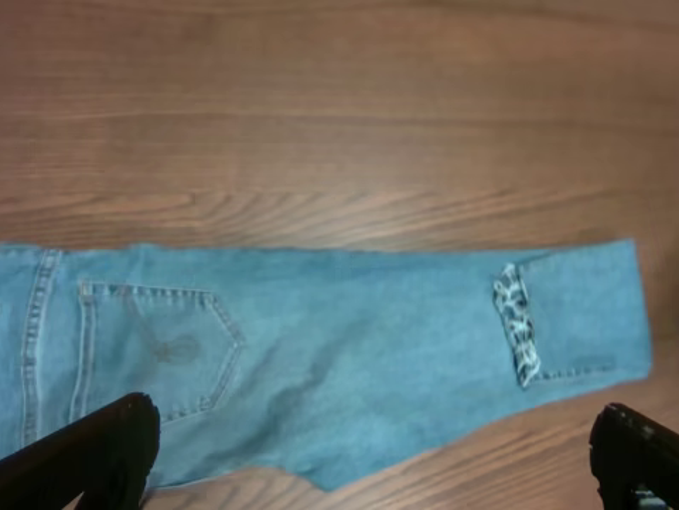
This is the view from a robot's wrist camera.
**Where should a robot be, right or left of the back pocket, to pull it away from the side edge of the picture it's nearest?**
right

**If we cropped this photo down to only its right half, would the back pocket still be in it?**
no

